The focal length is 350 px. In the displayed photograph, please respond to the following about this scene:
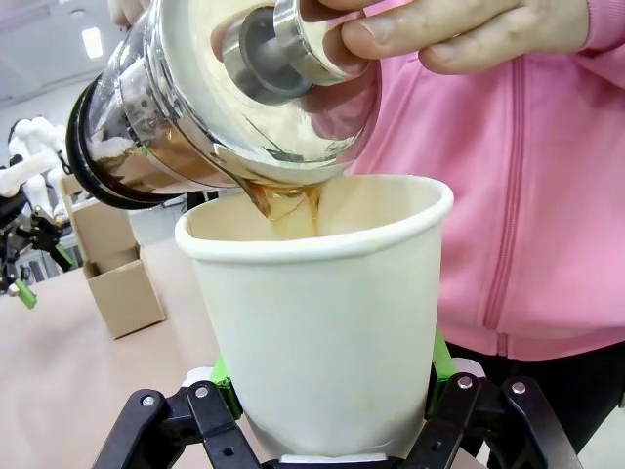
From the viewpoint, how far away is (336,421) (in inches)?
3.84

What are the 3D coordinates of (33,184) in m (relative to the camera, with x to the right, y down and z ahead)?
(-1.548, -0.320, 1.521)

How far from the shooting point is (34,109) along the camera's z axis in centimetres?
445.4

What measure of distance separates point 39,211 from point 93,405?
28.3 cm

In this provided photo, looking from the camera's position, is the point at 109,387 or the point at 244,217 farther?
the point at 109,387

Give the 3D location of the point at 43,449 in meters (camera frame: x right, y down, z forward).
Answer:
(-0.265, 0.204, 0.230)

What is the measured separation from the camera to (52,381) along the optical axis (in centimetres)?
33.5

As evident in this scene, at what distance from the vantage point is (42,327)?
0.466 m

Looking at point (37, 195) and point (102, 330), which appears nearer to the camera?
point (102, 330)

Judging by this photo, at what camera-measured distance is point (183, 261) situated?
0.660m

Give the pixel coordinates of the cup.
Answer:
(322, 293)

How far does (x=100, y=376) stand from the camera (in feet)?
1.135

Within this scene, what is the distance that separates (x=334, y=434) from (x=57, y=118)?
21.927ft

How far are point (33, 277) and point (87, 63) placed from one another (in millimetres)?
3895

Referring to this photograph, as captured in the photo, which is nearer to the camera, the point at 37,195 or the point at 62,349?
the point at 62,349

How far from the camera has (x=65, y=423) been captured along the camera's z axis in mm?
269

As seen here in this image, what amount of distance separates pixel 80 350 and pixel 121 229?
189 millimetres

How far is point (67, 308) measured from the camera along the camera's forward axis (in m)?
0.527
